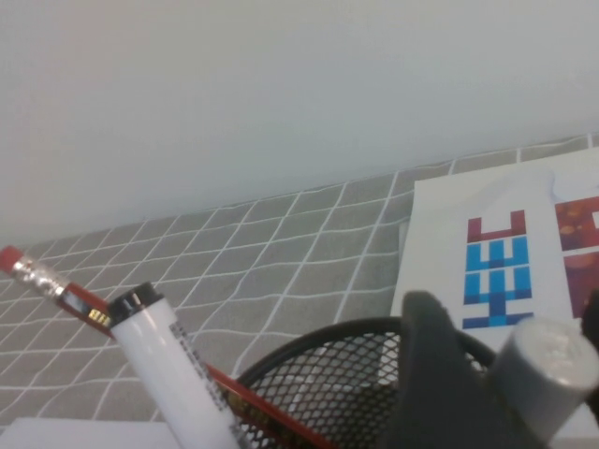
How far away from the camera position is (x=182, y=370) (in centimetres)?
14.1

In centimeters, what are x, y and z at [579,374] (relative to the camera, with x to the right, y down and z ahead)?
(4.5, 2.2, 8.9)

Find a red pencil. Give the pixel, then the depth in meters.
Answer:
(56,285), 0.151 meters

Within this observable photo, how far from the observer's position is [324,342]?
0.597 feet

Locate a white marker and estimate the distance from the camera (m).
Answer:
(173, 374), 0.140 m

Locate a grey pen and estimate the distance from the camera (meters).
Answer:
[543,369], 0.090 meters

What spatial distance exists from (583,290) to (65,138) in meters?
0.51

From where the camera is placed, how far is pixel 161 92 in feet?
1.71

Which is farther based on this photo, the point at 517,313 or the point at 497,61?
the point at 497,61

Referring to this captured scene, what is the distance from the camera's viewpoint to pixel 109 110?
552 millimetres

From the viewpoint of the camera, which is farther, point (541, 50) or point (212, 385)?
point (541, 50)

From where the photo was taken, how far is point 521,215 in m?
0.34

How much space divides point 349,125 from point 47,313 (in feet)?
1.04

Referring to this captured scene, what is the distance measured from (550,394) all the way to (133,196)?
56.6 cm

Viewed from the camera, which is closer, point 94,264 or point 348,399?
point 348,399

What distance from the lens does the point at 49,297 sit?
15.2cm

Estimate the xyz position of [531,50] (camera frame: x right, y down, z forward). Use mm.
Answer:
(168, -128, 401)

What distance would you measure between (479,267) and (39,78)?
1.498ft

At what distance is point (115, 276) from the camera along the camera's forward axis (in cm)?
52.5

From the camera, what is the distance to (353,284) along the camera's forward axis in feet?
1.20
